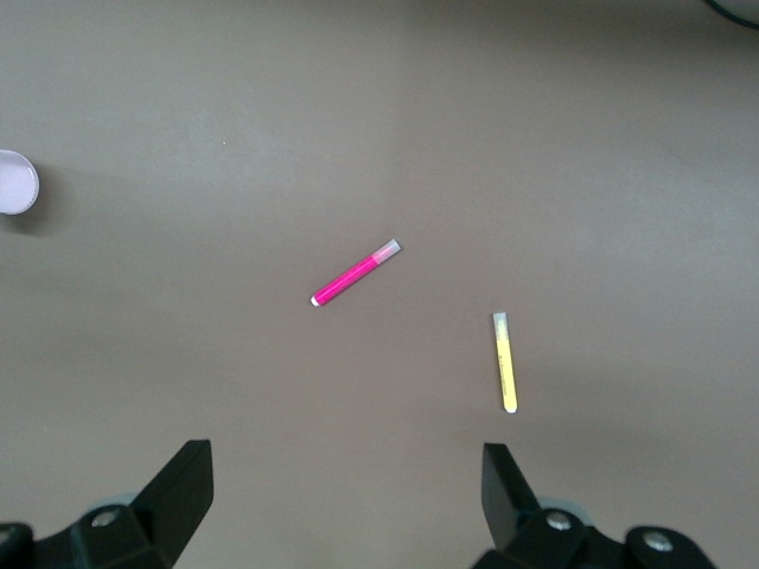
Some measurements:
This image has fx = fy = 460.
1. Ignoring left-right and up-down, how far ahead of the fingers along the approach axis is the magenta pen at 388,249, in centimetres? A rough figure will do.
Approximately 44 centimetres.
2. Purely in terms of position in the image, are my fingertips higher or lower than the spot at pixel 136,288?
In the image, the fingertips appear lower than the spot at pixel 136,288.
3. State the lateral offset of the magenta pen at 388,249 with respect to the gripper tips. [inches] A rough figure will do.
Roughly 1 inch to the right for the magenta pen at 388,249.
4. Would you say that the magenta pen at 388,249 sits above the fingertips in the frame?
Yes.
